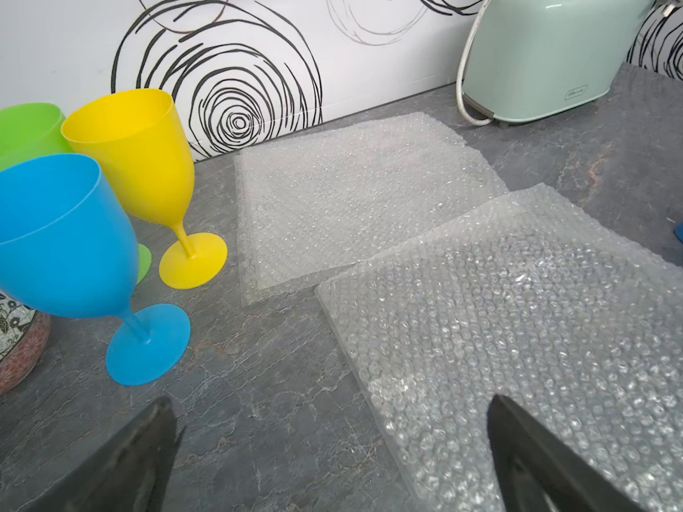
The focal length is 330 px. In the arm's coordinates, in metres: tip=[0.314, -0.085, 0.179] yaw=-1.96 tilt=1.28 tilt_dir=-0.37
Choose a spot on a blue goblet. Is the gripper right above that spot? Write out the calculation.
Blue goblet: pixel (35, 239)
Spot straight below the gripper: (346, 509)
Gap right in the image ≈ -0.154 m
Gap up in the image ≈ 0.082 m
Image right, in the arm's axes = (cos(yaw), sin(yaw)) = (cos(-1.96), sin(-1.96)) = (-0.379, -0.925)
Image up, in the arm's axes = (-sin(yaw), cos(yaw)) = (0.925, -0.379)
Move = gap right · image right + gap up · image up = -0.154 · (-0.379, -0.925) + 0.082 · (0.925, -0.379) = (0.134, 0.111) m
Goal = tip + move = (0.314, -0.085) + (0.134, 0.111) = (0.448, 0.026) m
Distance to move = √(0.134² + 0.111²) = 0.174 m
Lined up (within 0.02 m)? 0.174 ≥ 0.02, so no
